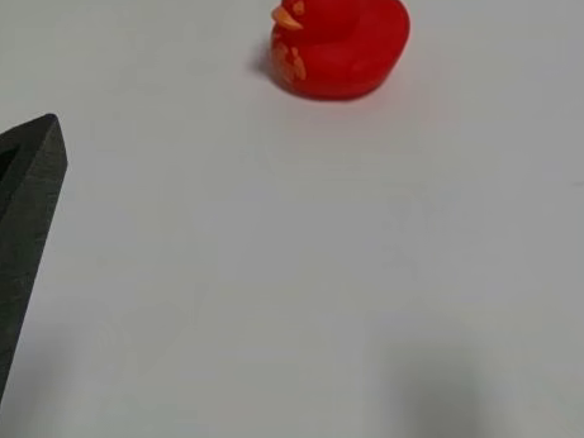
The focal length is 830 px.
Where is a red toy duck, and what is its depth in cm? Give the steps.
Position in the image: (341, 33)
Edge pixels: (276, 8), (392, 68)
Size in pixels = sqrt((392 - 276)^2 + (68 - 8)^2) = 131 px
Physical size: about 4.4 cm
Distance from the camera = focal length * physical size / size in pixels = 830 * 4.4 / 131 = 27.9 cm
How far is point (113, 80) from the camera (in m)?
0.288
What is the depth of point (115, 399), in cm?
19.5
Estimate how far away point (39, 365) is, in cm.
20.0
